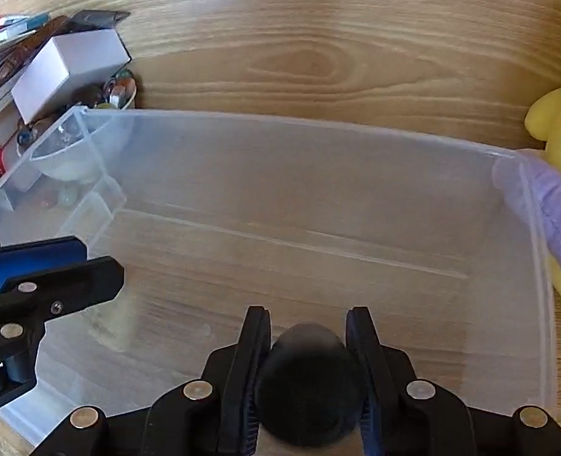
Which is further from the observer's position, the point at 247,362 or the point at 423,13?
the point at 423,13

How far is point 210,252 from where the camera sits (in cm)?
21.5

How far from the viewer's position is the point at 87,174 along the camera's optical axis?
0.23 metres

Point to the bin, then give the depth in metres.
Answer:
[310, 129], 0.163 metres

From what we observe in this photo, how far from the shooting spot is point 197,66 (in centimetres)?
26.5

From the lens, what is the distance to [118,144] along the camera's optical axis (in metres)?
0.22

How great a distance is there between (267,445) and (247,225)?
0.13 m

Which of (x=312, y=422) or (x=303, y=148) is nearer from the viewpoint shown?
(x=312, y=422)

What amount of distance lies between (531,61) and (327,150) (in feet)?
0.52

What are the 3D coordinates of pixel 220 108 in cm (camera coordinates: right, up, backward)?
(-4.9, 9.5, -28.7)

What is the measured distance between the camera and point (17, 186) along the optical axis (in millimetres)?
176

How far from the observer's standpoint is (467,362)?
0.490 feet

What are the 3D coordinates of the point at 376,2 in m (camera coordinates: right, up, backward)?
(0.057, 0.139, -0.196)

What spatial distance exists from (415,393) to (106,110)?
0.21 m

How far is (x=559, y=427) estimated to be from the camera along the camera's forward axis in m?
0.05

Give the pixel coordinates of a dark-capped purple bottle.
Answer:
(309, 388)

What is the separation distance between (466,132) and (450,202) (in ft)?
0.35

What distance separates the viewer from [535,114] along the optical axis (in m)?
0.19
